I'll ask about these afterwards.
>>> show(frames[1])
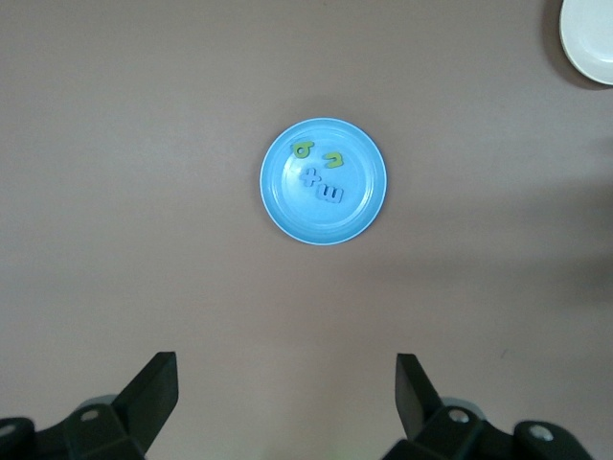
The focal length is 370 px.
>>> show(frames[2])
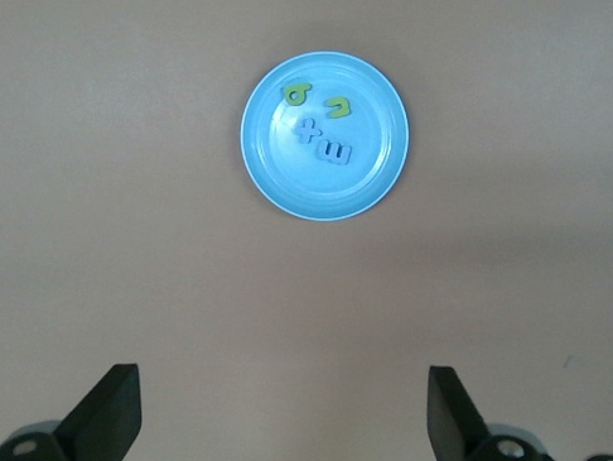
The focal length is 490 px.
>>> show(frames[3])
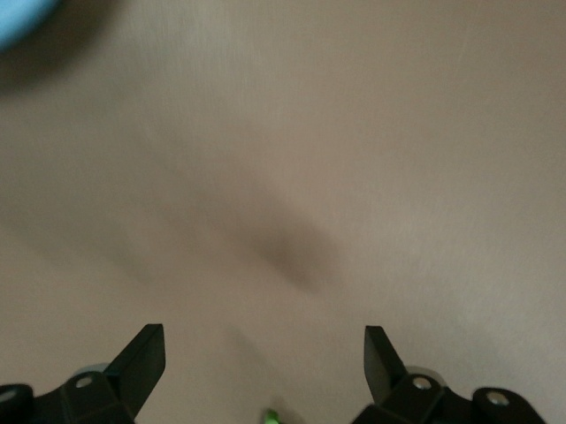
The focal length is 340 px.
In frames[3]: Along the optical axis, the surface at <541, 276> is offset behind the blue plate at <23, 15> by 36 mm.
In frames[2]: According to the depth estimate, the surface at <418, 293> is 637 mm from the camera.
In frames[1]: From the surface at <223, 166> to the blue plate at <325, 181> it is 170 mm.
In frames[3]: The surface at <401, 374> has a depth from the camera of 114 mm.
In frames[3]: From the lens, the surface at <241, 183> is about 191 mm away.
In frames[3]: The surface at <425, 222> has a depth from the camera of 191 mm.
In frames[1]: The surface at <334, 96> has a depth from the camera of 588 mm.
